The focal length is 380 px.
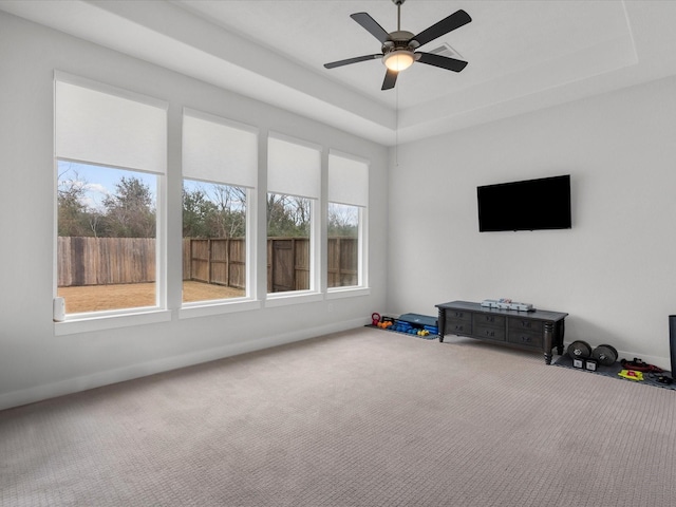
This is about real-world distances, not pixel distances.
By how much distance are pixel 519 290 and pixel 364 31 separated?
145 inches

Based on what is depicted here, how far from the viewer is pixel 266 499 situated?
6.20 feet

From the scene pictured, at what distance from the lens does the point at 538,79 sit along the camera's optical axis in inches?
169

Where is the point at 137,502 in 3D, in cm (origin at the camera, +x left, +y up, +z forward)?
(99, -123, 186)

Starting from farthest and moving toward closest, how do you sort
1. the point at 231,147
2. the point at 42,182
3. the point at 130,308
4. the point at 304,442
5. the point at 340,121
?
the point at 340,121 > the point at 231,147 > the point at 130,308 > the point at 42,182 > the point at 304,442

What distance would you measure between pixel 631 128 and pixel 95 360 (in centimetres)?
593

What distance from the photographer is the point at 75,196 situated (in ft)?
11.0

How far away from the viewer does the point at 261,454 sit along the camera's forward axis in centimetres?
229

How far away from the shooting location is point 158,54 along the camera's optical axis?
3.52 metres

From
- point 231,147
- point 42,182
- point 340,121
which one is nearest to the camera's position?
point 42,182

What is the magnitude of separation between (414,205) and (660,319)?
11.1 feet

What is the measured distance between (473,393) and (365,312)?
295 cm

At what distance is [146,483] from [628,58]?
5.27 metres

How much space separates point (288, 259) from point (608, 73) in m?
4.16

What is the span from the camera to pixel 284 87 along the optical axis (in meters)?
4.21

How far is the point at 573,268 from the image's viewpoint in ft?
14.9

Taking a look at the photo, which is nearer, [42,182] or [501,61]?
[42,182]

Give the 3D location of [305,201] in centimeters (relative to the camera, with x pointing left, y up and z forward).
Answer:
(46, 74, 535)

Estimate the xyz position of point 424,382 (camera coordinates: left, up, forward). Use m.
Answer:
(-0.81, -1.22, 3.55)

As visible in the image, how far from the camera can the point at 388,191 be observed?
21.5 ft

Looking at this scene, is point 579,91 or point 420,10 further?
point 579,91

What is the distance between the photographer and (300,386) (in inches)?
135

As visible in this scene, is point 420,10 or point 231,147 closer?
point 420,10
